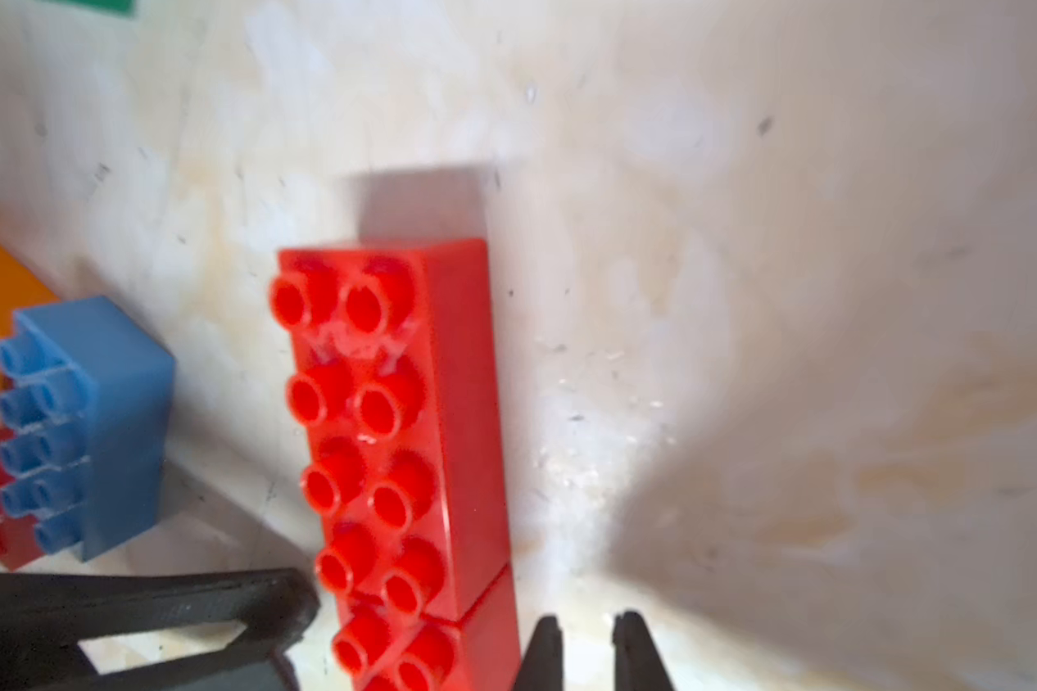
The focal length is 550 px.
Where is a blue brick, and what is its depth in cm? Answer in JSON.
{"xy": [88, 403], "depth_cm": 13.7}
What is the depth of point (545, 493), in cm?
11.1
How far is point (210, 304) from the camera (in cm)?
13.9
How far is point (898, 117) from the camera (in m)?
0.07
